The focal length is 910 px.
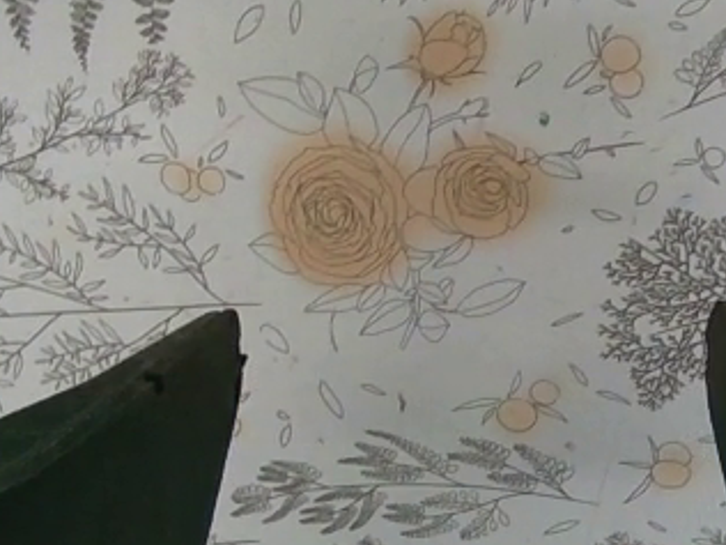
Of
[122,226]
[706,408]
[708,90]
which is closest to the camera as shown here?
[708,90]

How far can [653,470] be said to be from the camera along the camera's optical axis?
257mm

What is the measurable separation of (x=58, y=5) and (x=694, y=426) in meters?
0.215

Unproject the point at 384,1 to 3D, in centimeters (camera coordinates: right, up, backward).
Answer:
(0.6, 7.2, -23.6)

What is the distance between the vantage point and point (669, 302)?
0.242m

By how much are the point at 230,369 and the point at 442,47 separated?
0.123 meters

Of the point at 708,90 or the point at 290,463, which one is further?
the point at 290,463

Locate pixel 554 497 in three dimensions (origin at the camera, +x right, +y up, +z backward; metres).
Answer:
(0.057, -0.067, -0.267)

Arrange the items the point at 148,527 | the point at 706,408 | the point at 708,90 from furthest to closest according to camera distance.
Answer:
the point at 706,408
the point at 708,90
the point at 148,527

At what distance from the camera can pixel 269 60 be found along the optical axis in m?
0.249

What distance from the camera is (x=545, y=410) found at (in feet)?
0.852

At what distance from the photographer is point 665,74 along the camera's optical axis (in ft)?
0.735

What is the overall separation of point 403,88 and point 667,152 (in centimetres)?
7.3

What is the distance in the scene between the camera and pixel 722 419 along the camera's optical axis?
135 mm

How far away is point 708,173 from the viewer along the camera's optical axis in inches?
9.00

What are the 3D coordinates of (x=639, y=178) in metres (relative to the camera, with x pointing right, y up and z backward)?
(0.074, 0.025, -0.234)

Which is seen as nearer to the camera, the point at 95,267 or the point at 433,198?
the point at 433,198

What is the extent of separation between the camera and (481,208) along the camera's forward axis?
247 mm

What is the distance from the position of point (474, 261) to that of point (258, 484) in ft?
0.330

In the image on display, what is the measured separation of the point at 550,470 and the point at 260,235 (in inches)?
4.28

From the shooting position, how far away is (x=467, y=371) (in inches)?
10.32

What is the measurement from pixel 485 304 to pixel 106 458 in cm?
16.5

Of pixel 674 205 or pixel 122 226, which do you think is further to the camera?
pixel 122 226
